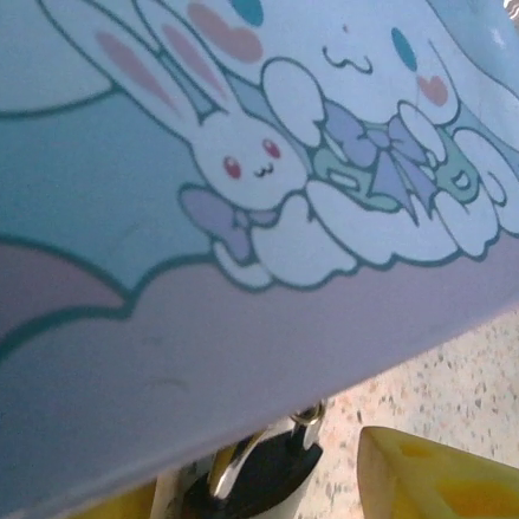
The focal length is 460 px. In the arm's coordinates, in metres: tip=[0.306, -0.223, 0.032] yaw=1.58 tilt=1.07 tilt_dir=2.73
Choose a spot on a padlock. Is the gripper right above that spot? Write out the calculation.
Padlock: at (240, 507)
Going straight down, the gripper lands at: (242, 453)
Gap right in the picture ≈ 0.001 m
Gap up in the picture ≈ -0.010 m
Picture right, in the arm's axes = (cos(yaw), sin(yaw)) = (cos(1.58), sin(1.58)) = (-0.009, 1.000)
Picture up, in the arm's axes = (-sin(yaw), cos(yaw)) = (-1.000, -0.009)
Move = gap right · picture right + gap up · picture up = 0.001 · (-0.009, 1.000) + (-0.010) · (-1.000, -0.009) = (0.010, 0.001) m
Goal = tip + move = (0.306, -0.223) + (0.010, 0.001) = (0.316, -0.222) m
Length of the move = √(0.010² + 0.001²) = 0.010 m
Lined up (within 0.02 m)? 0.010 < 0.02, so yes
